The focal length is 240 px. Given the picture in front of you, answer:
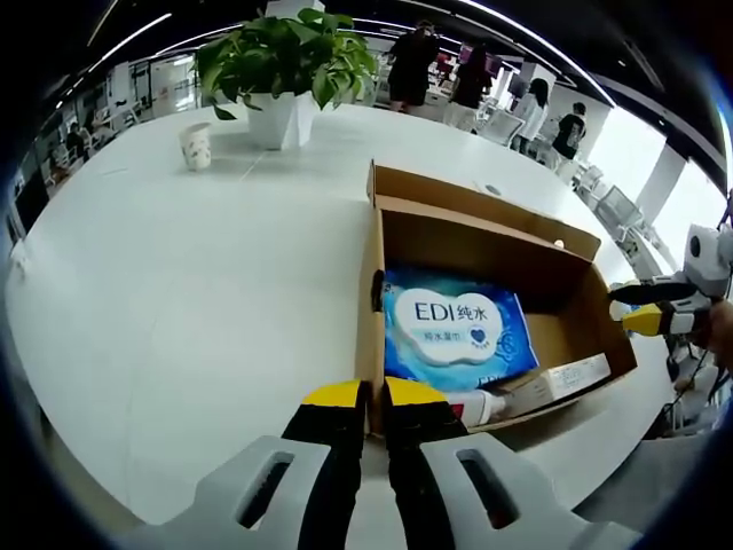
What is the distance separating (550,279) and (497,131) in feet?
8.364

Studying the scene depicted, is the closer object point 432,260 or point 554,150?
point 432,260

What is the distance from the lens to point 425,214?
18.0 centimetres

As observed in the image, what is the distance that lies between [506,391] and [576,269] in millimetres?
178

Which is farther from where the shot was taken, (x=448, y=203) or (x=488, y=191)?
(x=488, y=191)

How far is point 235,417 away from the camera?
0.462ft

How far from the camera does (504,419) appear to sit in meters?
0.155

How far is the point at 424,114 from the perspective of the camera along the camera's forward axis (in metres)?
2.473

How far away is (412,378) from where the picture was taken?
164 mm

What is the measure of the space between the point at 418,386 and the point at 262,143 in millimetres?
515

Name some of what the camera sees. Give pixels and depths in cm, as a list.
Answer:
- white bench (172, 264): 21.4 cm

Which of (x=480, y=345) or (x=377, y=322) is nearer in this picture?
(x=377, y=322)

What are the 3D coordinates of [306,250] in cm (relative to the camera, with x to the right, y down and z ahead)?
(-7.8, -2.4, 26.6)

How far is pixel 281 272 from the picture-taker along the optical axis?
240mm

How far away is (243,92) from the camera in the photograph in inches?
11.34

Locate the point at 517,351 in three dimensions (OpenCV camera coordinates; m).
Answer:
(0.140, 0.079, 0.199)

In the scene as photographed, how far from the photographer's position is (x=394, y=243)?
0.201 meters

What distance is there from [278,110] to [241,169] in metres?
0.130
